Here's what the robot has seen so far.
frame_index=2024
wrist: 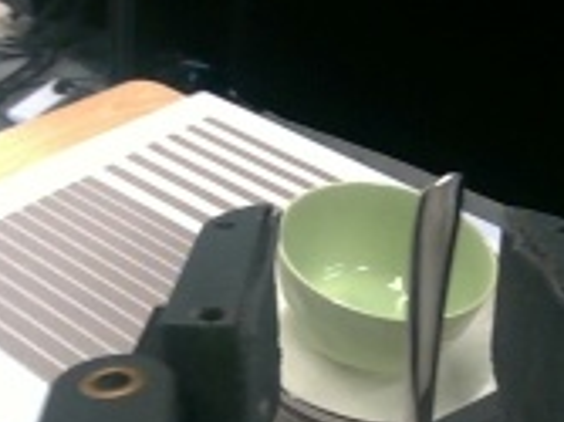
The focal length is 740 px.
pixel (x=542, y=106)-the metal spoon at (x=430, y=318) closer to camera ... metal spoon at (x=430, y=318)
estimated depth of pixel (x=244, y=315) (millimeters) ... 83
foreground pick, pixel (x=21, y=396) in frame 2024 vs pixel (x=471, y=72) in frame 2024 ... pixel (x=21, y=396) in frame 2024
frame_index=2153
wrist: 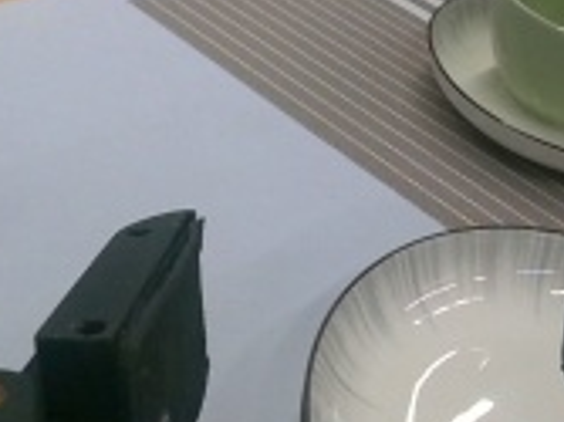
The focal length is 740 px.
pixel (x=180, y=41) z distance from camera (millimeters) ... 444
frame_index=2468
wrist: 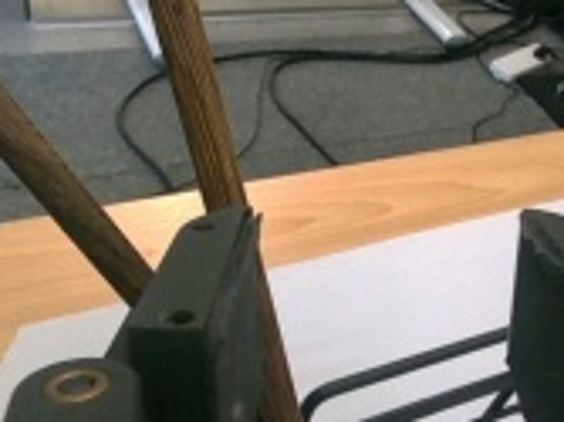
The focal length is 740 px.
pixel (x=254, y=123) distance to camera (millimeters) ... 1550
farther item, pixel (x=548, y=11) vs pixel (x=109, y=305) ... pixel (x=548, y=11)
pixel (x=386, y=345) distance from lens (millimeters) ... 330
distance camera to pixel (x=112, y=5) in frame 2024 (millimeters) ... 1677
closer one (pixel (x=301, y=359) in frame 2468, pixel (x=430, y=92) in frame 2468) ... pixel (x=301, y=359) in frame 2468
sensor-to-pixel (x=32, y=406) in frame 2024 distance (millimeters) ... 365
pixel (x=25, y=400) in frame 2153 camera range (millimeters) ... 73
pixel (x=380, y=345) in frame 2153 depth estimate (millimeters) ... 261
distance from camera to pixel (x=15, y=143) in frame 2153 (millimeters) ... 362
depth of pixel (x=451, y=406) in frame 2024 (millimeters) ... 382
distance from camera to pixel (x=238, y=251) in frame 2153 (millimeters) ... 322
